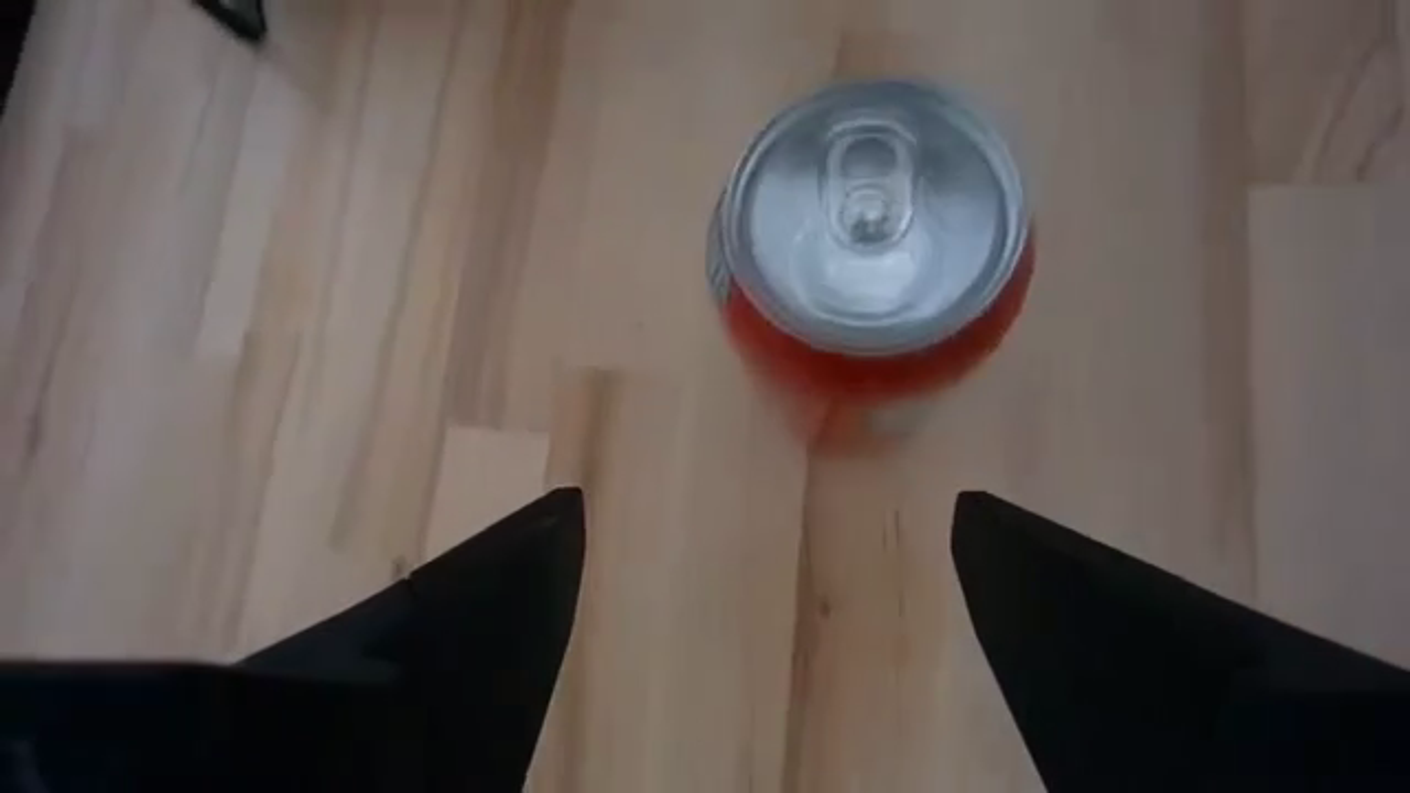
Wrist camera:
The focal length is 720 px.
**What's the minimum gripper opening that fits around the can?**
About 6.2 cm

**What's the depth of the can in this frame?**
About 13.1 cm

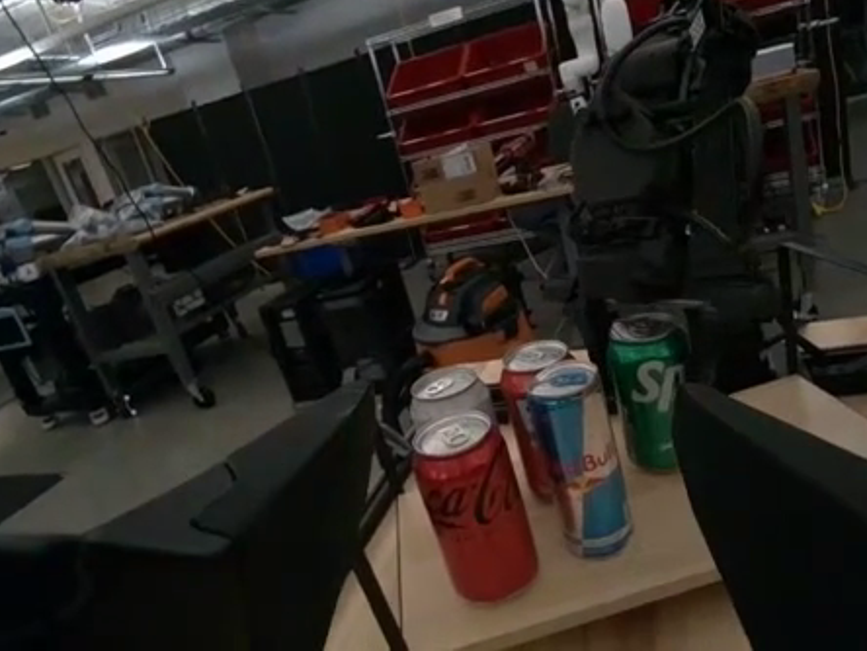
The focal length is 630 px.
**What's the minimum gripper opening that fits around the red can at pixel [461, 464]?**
About 6.0 cm

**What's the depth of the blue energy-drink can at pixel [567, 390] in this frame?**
About 42.2 cm

